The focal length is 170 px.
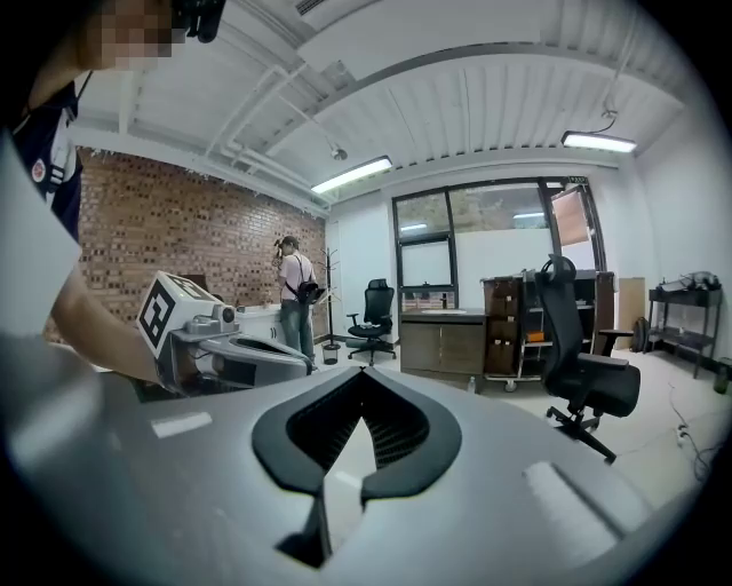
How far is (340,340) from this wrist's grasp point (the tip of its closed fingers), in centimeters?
328.9

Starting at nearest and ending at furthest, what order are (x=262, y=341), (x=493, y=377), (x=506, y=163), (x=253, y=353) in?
(x=253, y=353) → (x=262, y=341) → (x=493, y=377) → (x=506, y=163)

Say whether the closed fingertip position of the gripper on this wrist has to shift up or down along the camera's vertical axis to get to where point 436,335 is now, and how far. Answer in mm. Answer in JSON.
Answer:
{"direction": "down", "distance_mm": 399}

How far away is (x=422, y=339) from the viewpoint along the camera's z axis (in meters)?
1.532

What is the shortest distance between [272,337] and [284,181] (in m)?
2.310

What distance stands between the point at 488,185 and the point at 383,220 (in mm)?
1847

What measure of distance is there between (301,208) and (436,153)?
2385 mm

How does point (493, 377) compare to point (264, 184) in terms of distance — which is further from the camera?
point (264, 184)

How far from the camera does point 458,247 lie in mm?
2488

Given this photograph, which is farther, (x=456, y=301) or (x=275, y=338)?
(x=456, y=301)

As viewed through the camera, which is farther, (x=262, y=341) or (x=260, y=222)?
(x=260, y=222)

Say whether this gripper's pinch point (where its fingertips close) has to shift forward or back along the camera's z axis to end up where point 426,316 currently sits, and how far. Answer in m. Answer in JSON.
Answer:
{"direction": "forward", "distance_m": 1.413}

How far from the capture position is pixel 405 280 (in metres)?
2.918

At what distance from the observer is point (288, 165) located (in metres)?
2.113

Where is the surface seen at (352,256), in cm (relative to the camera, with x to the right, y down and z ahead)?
(-21.4, -52.7, 305.6)

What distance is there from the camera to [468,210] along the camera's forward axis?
2392mm

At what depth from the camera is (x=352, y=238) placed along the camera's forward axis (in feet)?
10.034

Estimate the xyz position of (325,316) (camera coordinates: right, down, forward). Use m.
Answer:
(-0.754, 0.578, 3.229)

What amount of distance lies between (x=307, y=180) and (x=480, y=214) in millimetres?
2851

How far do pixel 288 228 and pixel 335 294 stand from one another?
4.593ft

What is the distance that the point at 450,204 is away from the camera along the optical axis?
2516mm

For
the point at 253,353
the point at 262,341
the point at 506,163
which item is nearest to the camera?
the point at 253,353

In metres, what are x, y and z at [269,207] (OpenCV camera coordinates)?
(-1.439, -1.186, 2.282)

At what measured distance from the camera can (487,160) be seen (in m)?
1.825

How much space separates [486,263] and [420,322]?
5.458 feet

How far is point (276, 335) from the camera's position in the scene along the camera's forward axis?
189.5 cm

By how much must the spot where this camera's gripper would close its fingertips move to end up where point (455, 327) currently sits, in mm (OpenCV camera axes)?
(804, 312, 1282)
